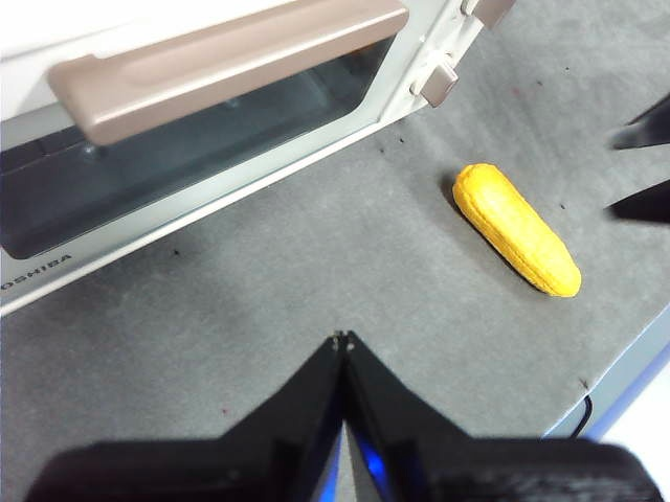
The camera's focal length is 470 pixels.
What's the biggest dimension of the corn at pixel (x=487, y=198)? [metres] Just the number.
0.14
Does a 0.03 m opening suffice to grasp the corn at pixel (x=487, y=198) across its width? Write 1 for yes and 0 for no.
0
Order the handle at pixel (x=129, y=93) and the corn at pixel (x=487, y=198) by distance to the camera: which is closest?
handle
